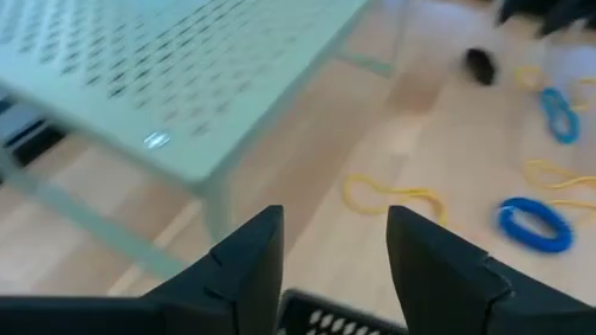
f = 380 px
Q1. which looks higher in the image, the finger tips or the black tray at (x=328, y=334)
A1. In the image, the finger tips appear higher than the black tray at (x=328, y=334).

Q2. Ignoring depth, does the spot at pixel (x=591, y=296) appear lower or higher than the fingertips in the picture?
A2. In the picture, the spot at pixel (x=591, y=296) appears lower than the fingertips.

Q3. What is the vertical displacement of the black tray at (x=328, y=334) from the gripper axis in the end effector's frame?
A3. 12.2 cm down relative to the gripper axis.

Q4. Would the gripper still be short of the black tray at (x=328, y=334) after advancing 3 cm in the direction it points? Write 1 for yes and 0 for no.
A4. 1

